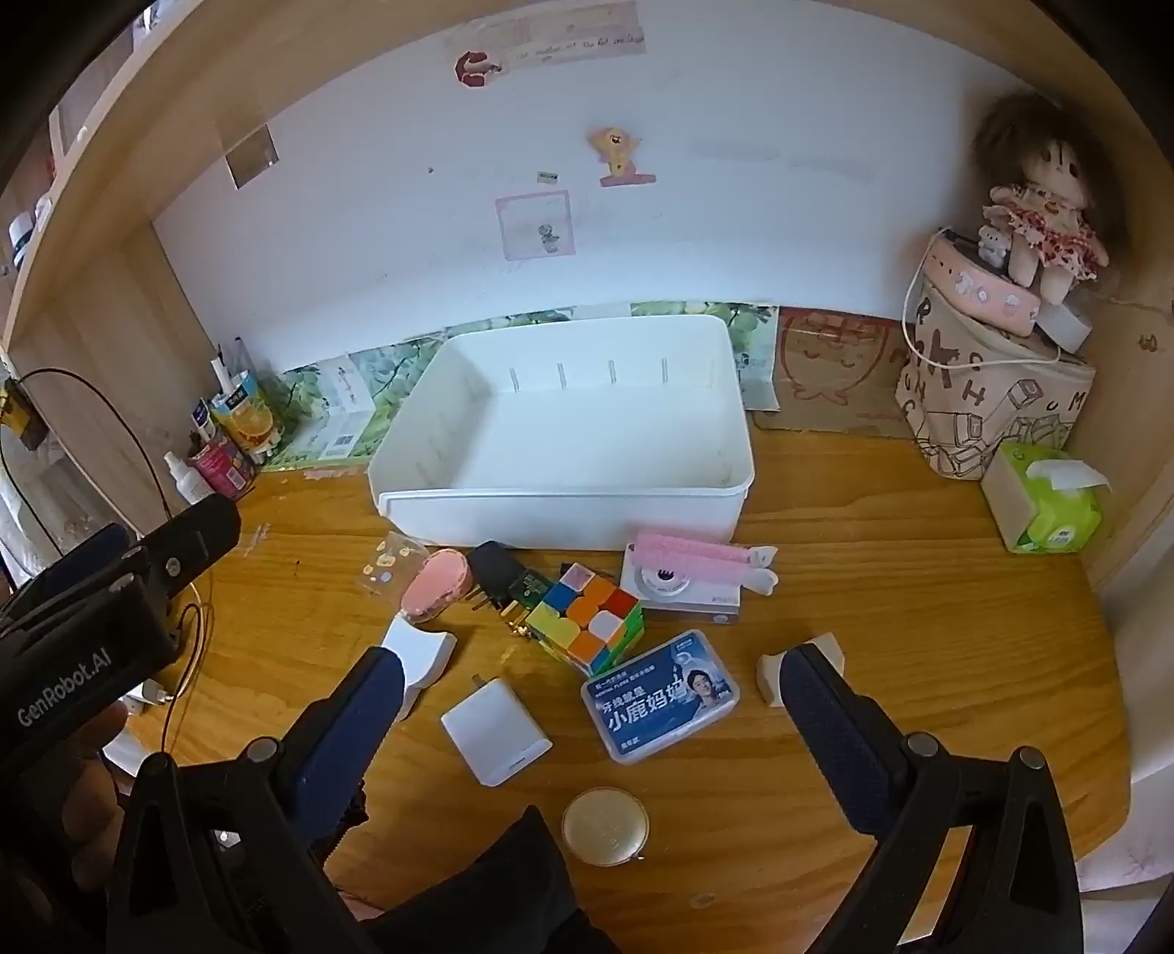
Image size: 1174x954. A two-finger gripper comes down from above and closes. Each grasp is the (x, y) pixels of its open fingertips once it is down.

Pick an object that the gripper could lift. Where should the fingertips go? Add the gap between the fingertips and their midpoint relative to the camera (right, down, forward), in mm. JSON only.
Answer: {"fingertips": [[554, 803], [659, 850]], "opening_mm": 76, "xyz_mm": [7, 197, 242]}

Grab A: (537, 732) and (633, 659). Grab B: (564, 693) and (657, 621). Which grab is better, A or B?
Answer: B

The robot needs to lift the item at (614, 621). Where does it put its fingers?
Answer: [[563, 693], [660, 622]]

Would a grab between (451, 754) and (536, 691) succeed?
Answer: Yes

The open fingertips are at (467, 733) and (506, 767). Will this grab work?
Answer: No

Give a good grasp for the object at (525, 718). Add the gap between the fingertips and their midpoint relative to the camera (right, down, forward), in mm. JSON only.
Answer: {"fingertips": [[461, 765], [544, 705]], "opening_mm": 76, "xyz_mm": [-65, 152, 287]}

